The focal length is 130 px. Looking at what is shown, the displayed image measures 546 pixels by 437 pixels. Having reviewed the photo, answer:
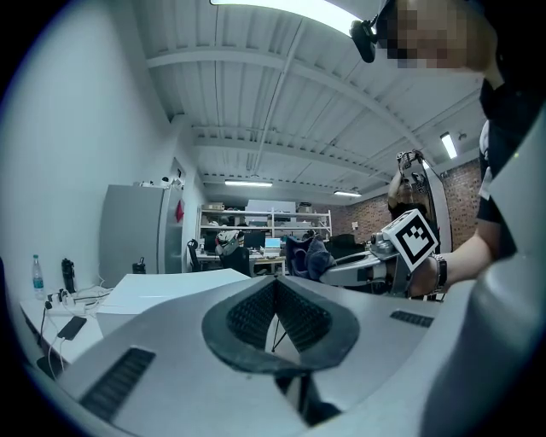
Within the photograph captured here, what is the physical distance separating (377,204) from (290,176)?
3268 millimetres

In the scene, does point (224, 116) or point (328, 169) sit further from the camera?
point (328, 169)

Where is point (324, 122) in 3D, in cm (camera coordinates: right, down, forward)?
(82.1, -147.5, 174.6)

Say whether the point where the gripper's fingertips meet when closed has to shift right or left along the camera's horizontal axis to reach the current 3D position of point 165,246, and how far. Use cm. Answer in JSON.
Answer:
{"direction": "left", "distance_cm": 71.6}

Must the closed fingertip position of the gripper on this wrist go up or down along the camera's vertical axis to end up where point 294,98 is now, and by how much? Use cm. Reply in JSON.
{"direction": "up", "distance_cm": 160.5}

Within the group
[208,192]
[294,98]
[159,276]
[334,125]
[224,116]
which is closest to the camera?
[159,276]

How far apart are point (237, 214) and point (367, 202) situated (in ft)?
15.087

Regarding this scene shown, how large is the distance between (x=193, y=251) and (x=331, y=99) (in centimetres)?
311.4

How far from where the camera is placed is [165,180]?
0.886 m

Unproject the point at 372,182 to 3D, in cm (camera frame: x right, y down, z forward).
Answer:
(335.5, -107.9, 370.0)

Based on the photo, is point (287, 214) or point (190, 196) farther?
point (287, 214)

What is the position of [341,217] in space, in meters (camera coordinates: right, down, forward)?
(2.949, 0.143, 5.215)

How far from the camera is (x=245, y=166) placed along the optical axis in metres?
3.088

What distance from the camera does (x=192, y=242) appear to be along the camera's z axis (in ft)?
6.751

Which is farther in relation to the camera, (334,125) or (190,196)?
(190,196)

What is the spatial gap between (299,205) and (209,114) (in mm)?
3288

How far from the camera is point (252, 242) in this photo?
3.015 m

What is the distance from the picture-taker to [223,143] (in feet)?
6.774

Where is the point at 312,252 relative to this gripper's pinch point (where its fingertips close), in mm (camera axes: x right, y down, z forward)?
(52, 5, 79)

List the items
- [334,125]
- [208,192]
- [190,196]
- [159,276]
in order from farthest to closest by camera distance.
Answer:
[208,192]
[190,196]
[334,125]
[159,276]

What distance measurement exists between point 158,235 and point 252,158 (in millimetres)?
2560

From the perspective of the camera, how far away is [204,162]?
281.4cm

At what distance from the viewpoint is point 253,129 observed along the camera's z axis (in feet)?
6.268

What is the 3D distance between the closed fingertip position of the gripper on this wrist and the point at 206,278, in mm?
442

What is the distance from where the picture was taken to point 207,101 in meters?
1.328

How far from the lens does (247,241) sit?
9.821 ft

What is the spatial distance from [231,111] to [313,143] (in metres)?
1.576
